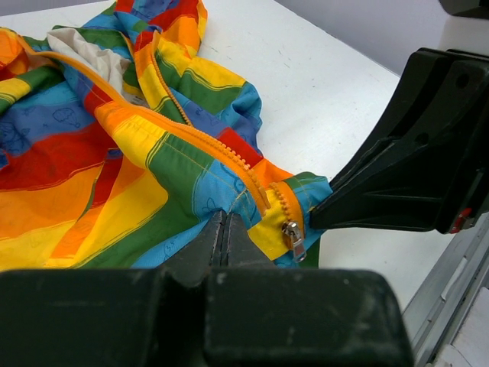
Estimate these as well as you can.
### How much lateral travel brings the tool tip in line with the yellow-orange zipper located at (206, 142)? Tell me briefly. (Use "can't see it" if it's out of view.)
Roughly 0.013 m left.

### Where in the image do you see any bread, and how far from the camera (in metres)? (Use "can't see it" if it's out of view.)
can't see it

